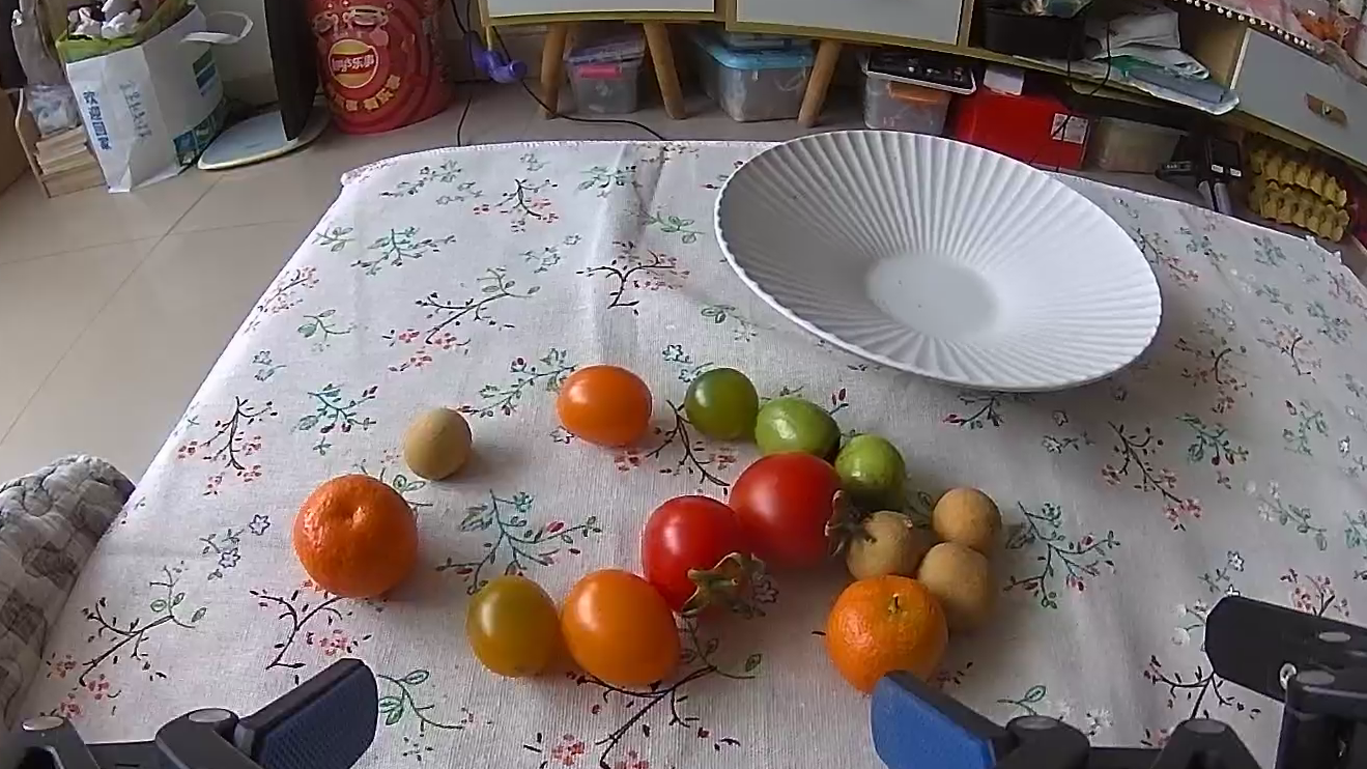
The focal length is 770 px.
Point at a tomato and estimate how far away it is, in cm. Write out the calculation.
Location: (784, 506)
Edge pixels: (773, 564), (791, 453)
Span in pixels = √((791 − 773)² + (564 − 453)²) = 112 px
True span ≈ 3.6 cm
Distance = focal length × true span ÷ span in pixels = 770 × 3.6 ÷ 112 = 24.8 cm
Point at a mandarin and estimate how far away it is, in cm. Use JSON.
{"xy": [888, 634], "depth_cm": 21.0}
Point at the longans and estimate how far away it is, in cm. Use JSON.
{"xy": [955, 587], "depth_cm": 22.5}
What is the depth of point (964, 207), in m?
0.360
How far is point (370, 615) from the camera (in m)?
0.254
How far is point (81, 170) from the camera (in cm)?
126.4
